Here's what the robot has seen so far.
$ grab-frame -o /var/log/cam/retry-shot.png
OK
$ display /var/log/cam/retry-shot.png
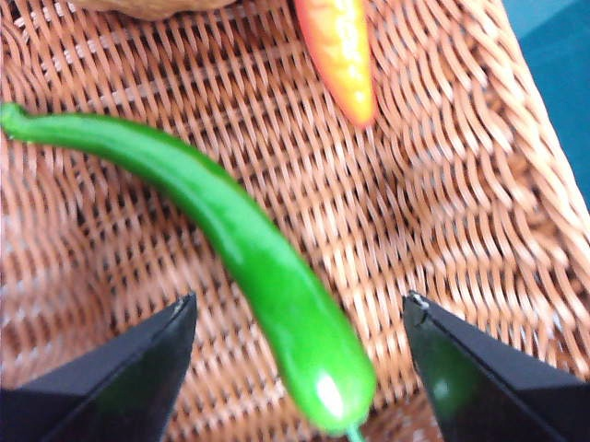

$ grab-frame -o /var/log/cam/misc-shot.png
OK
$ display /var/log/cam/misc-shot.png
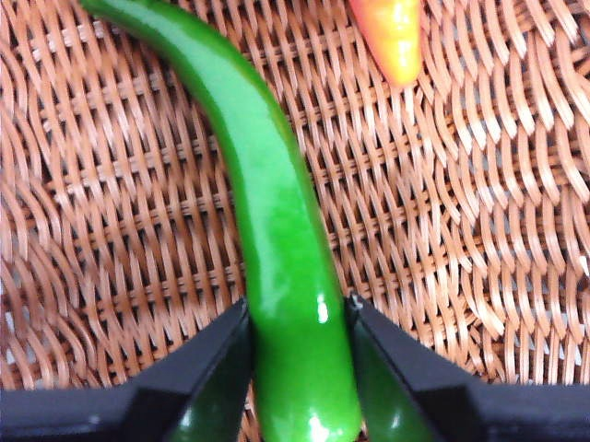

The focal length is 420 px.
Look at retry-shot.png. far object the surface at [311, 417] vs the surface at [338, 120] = surface at [338, 120]
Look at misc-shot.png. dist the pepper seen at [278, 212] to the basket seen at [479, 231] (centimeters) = 9
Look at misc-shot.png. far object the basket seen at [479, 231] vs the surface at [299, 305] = basket seen at [479, 231]
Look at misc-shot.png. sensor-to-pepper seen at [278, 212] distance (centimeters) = 12
